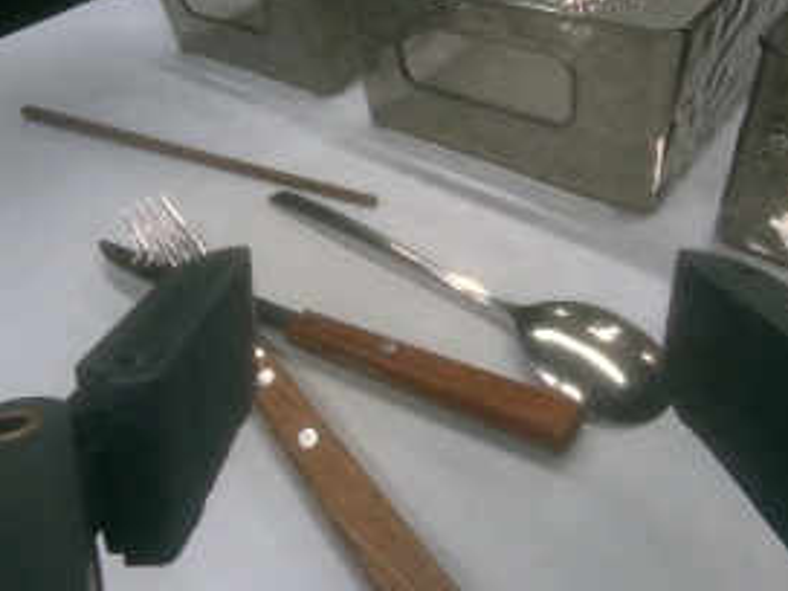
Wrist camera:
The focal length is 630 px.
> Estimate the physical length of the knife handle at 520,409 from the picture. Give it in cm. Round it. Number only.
10
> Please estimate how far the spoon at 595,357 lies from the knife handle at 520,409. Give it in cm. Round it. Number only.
4
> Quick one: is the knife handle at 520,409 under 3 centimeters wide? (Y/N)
Y
